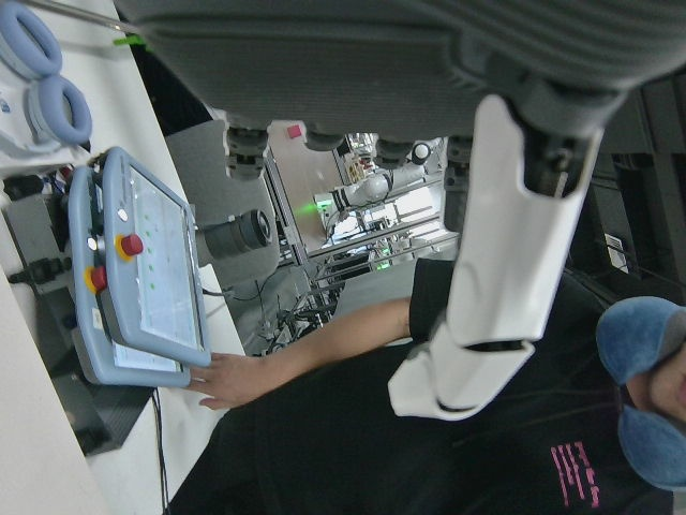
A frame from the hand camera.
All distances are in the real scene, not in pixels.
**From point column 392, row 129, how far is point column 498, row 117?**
1.2 inches

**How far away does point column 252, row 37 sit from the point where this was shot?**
Somewhere near 3.1 inches.

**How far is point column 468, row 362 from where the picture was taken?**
The depth is 4.7 inches.

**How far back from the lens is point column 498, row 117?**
Estimated at 3.2 inches.

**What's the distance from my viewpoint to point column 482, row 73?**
Looks like 3.2 inches.

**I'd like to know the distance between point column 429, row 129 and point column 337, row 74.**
That's roughly 1.1 inches.

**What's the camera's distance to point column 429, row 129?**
Approximately 4.2 inches.

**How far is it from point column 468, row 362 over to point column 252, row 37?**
Roughly 3.4 inches in a straight line.

